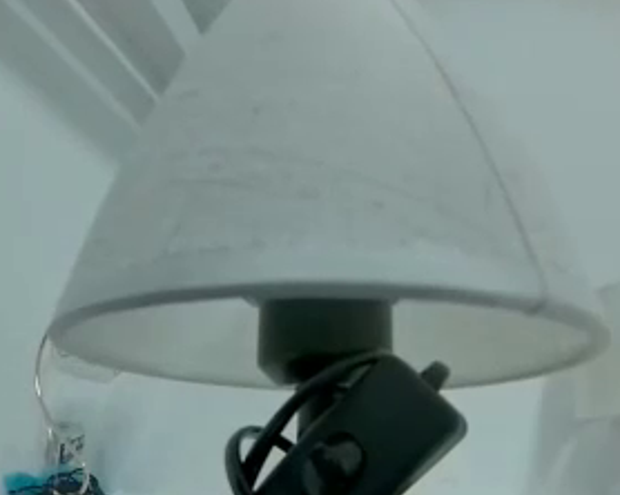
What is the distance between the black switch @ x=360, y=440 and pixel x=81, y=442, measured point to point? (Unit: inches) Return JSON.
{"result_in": 28.6}
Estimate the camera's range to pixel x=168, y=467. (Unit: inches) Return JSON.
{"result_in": 21.4}
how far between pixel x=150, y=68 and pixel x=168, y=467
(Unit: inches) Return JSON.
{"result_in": 48.0}
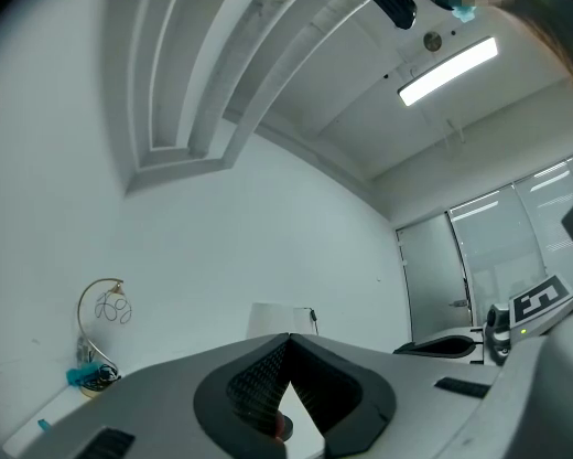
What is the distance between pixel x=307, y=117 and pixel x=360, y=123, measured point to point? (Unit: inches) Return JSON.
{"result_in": 31.3}
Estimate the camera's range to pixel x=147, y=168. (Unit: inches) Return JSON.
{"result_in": 31.3}
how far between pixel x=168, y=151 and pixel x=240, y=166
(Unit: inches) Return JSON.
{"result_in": 19.6}
